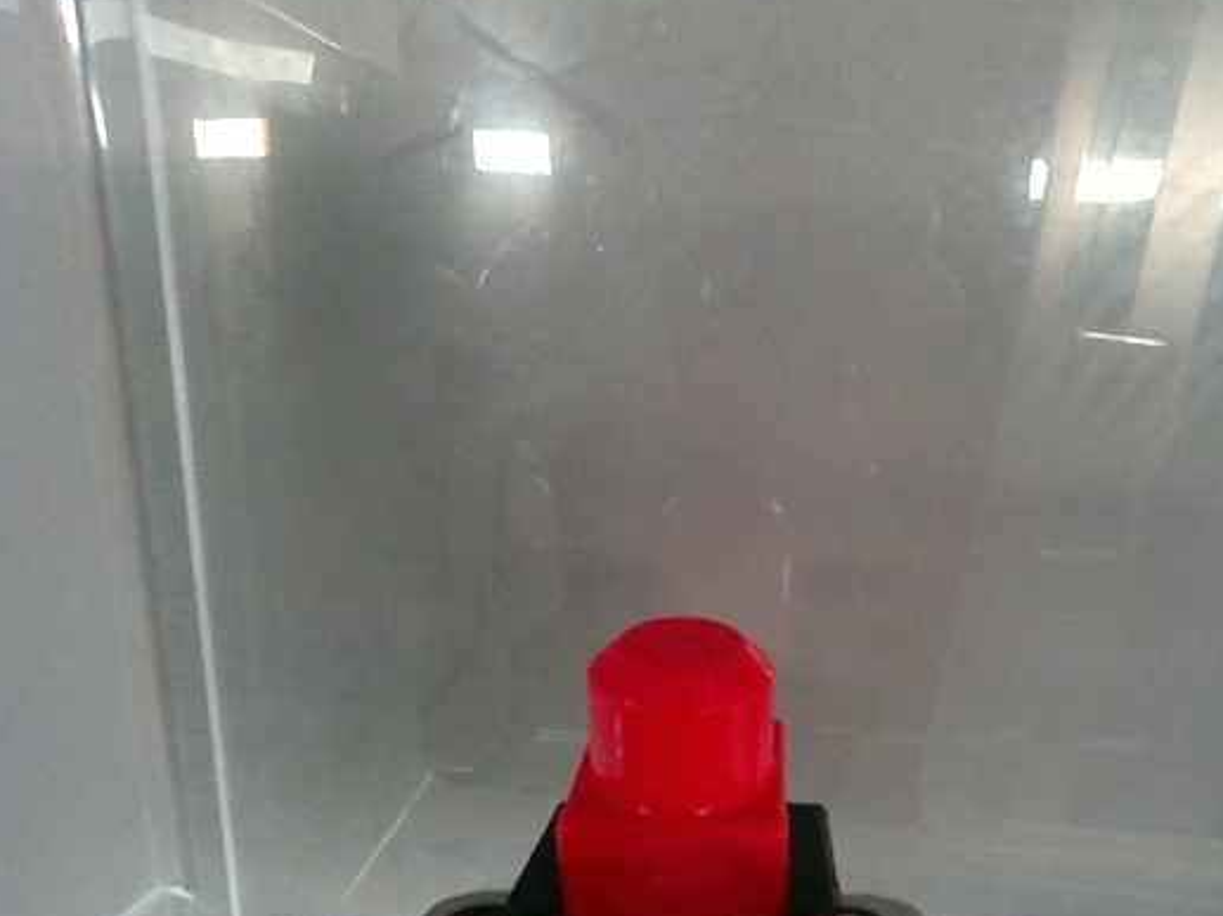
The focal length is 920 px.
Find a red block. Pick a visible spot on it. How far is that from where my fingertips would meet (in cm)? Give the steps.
Where the fingertips would meet: pixel (687, 891), depth ≈ 16.4 cm
Red block: pixel (673, 820), depth ≈ 12.4 cm
Forward = object depth − fingertip depth = 12.4 − 16.4 = -4.0 cm
Right of the fingertips ≈ 0.1 cm
Down from the fingertips ≈ -2.5 cm
Straight-line distance = √(forward² + right² + down²) = √((-4.0)² + 0.1² + (-2.5)²) = 4.7 cm
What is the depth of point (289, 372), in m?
0.162
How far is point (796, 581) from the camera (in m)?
0.169
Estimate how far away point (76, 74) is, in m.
0.148
